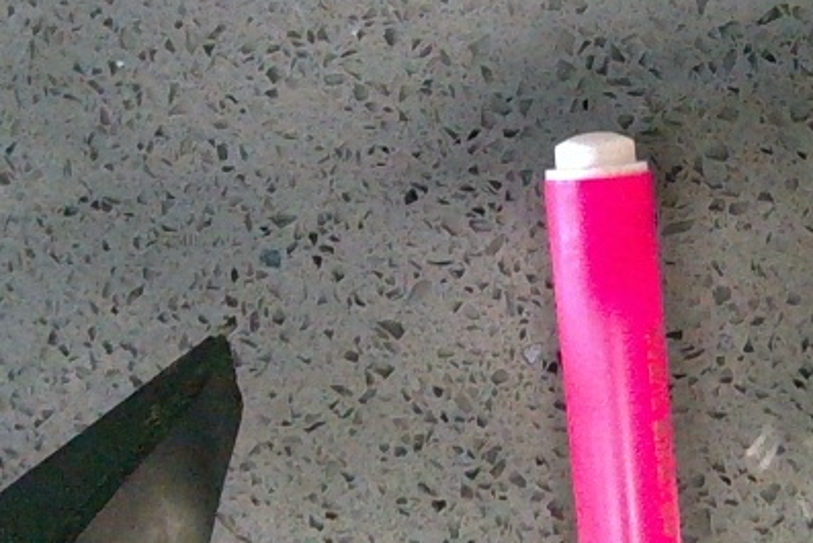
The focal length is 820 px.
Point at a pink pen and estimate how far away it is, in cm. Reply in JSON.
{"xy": [596, 191], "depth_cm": 11.1}
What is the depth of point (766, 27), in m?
0.117
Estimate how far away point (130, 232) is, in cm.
13.9
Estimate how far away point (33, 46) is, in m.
0.140
